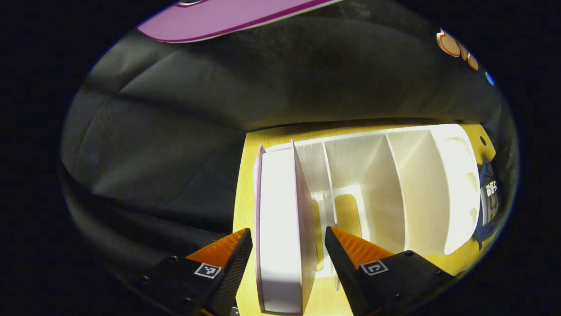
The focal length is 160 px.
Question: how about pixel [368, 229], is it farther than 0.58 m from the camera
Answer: no

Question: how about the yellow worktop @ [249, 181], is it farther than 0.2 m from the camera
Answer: yes

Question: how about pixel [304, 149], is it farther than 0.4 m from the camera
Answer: no

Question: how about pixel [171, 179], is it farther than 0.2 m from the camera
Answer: yes

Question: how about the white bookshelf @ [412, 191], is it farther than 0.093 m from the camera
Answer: yes

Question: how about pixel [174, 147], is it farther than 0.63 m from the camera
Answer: no

